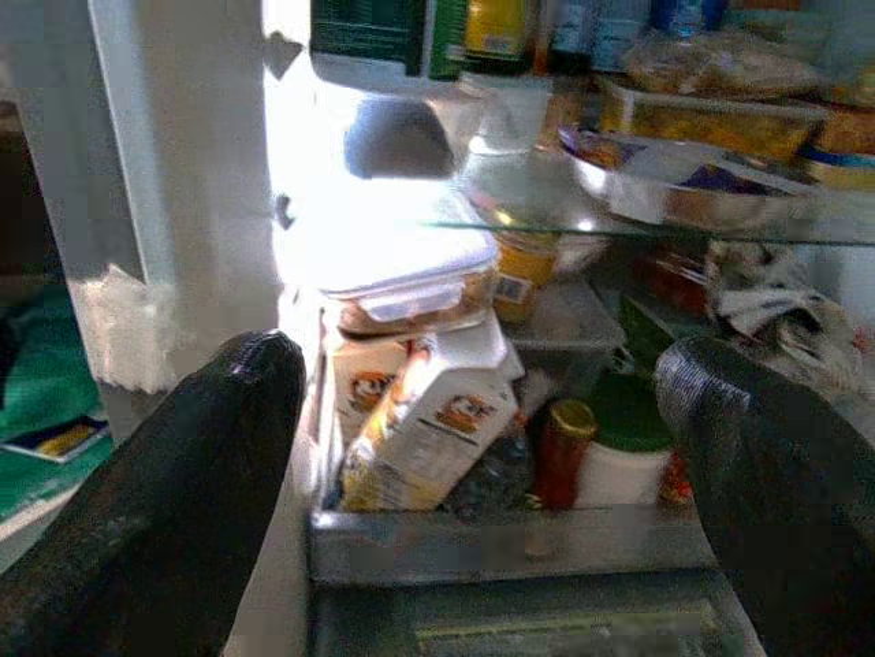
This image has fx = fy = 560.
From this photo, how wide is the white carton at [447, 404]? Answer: About 8.6 cm.
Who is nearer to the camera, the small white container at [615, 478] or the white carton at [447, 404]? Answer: The white carton.
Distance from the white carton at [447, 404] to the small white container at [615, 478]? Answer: About 17.9 cm.
